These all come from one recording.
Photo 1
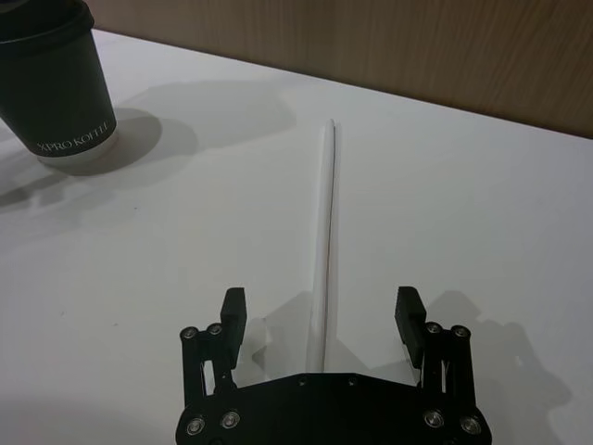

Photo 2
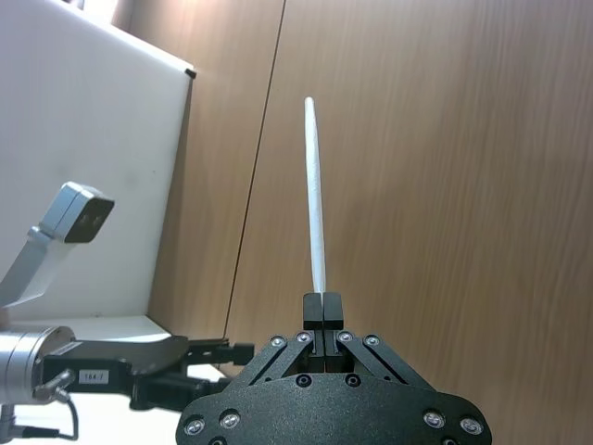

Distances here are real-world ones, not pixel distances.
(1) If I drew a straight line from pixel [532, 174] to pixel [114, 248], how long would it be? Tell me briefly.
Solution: I get 85.6 cm.
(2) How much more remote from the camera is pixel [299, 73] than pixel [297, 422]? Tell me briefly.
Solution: About 55.5 cm.
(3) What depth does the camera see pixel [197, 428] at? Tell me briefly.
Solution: I'd estimate 10.3 cm.
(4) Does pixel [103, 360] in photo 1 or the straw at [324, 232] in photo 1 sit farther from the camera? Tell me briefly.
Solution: The straw at [324, 232] in photo 1, by depth.
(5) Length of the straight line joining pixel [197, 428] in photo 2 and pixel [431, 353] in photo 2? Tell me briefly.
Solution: I get 39.2 cm.
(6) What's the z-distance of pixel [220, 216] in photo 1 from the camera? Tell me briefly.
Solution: About 24.3 cm.
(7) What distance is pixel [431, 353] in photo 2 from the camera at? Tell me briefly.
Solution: Roughly 43.2 cm.
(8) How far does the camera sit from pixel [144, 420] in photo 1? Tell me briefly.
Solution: 16.2 cm from the camera.
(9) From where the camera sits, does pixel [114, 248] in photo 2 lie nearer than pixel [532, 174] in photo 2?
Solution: No.
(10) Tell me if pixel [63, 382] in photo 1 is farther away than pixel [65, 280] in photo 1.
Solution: No.
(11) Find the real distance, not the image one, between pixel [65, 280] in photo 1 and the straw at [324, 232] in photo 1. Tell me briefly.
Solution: approx 15.6 cm
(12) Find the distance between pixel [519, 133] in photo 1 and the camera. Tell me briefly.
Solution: It's about 31.1 cm away.
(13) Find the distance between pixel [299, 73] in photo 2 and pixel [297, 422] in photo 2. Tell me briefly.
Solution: Straight line: 64.3 cm.
